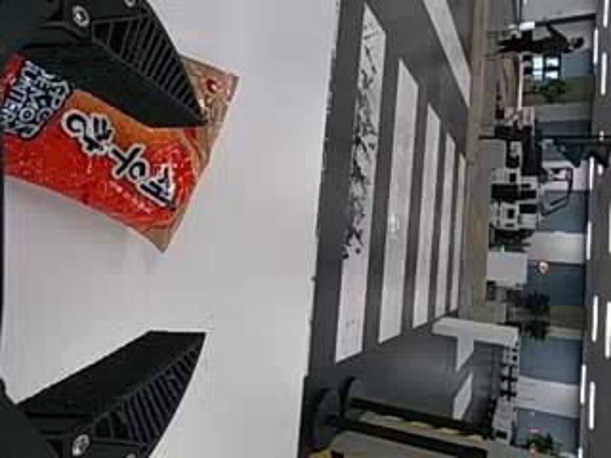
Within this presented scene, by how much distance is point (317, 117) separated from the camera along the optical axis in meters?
0.64

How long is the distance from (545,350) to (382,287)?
11889 millimetres

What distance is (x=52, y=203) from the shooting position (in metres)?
0.32

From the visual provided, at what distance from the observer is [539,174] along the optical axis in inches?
351.58

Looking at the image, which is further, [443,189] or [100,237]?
[443,189]

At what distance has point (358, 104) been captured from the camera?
2.58 metres

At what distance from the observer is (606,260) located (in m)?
9.24

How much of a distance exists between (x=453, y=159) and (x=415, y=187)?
1830 mm

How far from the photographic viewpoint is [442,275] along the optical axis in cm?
491.6

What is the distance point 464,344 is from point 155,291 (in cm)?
708.6

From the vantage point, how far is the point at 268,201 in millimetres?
543

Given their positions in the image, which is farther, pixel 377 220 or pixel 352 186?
pixel 377 220

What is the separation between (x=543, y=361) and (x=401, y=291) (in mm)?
11453

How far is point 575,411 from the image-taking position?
1158.7cm

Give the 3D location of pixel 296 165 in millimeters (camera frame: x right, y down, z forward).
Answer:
(-10, -91, 596)

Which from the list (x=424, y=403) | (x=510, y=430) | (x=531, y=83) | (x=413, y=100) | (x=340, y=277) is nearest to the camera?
(x=340, y=277)

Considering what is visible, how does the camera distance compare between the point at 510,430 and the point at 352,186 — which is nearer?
the point at 352,186

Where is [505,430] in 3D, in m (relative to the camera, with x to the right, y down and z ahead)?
(4.605, 4.662, 9.087)

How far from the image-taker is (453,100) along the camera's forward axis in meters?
5.11

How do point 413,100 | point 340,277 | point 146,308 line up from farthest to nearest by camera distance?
1. point 413,100
2. point 340,277
3. point 146,308

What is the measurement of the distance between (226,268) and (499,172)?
29.659 ft

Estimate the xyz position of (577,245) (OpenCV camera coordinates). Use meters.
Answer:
(8.341, 0.501, 11.834)

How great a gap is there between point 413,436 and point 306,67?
201.4 cm
